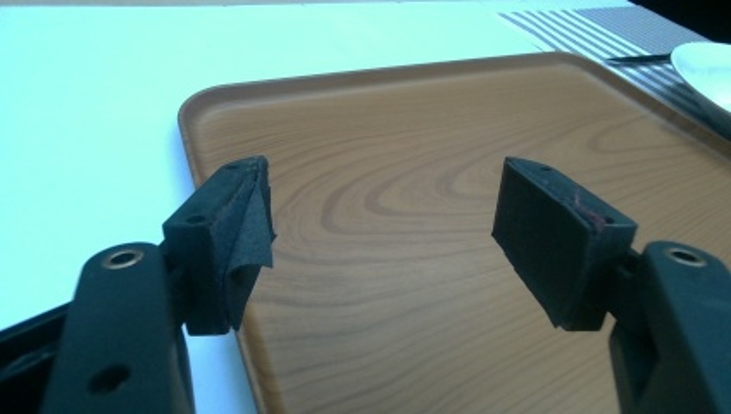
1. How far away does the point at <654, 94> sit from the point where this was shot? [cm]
36.3 cm
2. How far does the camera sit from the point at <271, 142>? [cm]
22.7 cm
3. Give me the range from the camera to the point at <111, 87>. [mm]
244 mm
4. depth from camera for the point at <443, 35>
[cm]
38.7 cm
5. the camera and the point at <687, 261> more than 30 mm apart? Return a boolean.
true
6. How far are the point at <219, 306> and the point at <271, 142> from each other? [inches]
6.4 in
